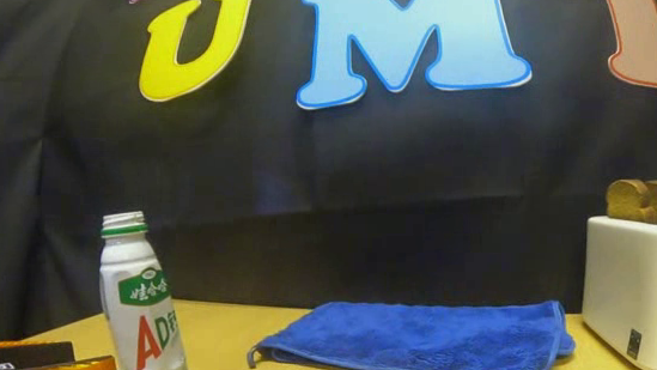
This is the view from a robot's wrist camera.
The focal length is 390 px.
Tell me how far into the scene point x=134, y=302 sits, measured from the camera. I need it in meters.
0.247 m, roughly.
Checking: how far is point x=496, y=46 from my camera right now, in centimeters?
About 52.8 cm.
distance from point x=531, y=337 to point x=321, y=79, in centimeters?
Somewhere around 54.2 cm.
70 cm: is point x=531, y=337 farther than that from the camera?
No
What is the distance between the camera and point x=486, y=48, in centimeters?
It's 53.3 cm away.
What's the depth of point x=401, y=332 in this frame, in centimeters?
It's about 38.5 cm away.
